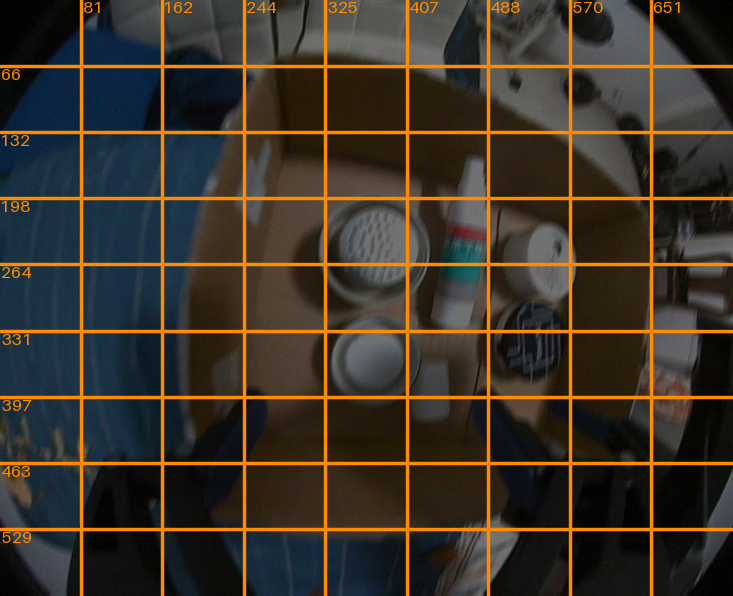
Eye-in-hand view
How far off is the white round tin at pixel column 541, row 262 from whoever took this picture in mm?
About 209 millimetres
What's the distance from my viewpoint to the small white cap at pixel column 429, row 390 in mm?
About 213 millimetres
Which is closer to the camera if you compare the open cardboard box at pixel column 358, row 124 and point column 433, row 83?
Point column 433, row 83
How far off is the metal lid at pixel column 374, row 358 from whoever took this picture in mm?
About 203 millimetres
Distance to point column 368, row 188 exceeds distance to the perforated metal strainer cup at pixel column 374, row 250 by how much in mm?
About 47 millimetres
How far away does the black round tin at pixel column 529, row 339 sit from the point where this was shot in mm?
About 223 millimetres
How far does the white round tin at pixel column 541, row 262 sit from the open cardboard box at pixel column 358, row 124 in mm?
About 186 millimetres
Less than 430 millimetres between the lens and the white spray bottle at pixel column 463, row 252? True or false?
True
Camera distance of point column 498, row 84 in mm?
About 1023 millimetres
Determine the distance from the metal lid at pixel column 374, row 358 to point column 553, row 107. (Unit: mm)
About 1935 millimetres
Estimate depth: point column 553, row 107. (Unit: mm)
About 1107 millimetres
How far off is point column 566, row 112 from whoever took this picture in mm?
About 1133 millimetres
